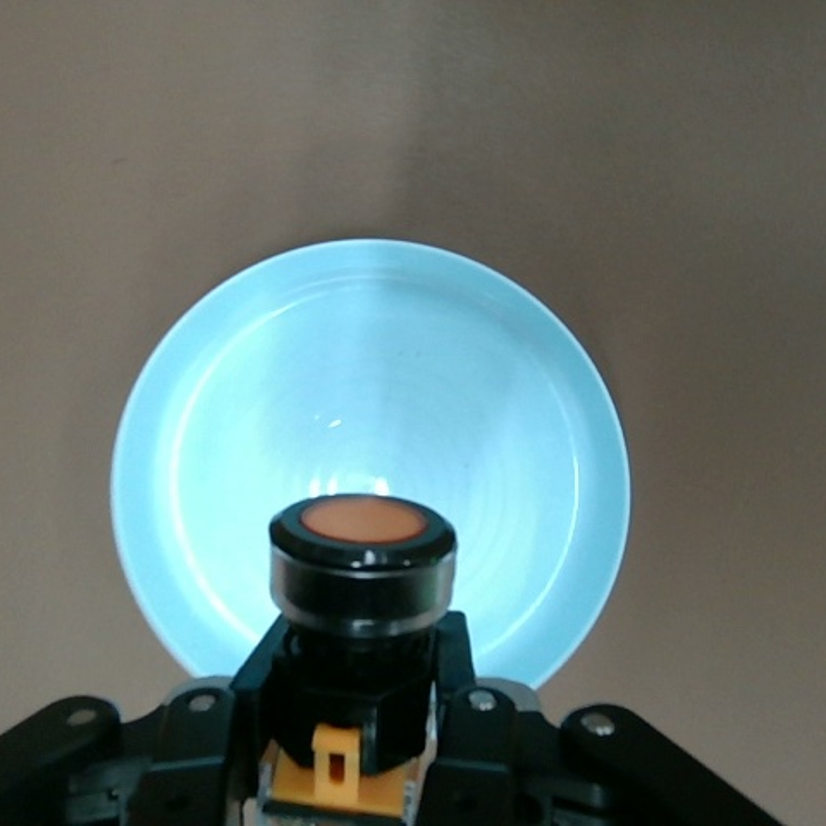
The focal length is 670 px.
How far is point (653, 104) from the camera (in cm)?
24.2
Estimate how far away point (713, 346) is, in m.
0.25
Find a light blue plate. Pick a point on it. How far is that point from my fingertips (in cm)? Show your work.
Where the fingertips would meet: at (366, 672), depth ~ 16.4 cm
Light blue plate: at (346, 365), depth ~ 24.5 cm
Ahead = object depth - fingertip depth = 24.5 - 16.4 = 8.1 cm
Right of the fingertips ~ -1.2 cm
Down from the fingertips ~ -8.2 cm
Total distance = sqrt(ahead**2 + right**2 + down**2) = sqrt(8.1**2 + (-1.2)**2 + (-8.2)**2) = 11.6 cm
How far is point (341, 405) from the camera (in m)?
0.25
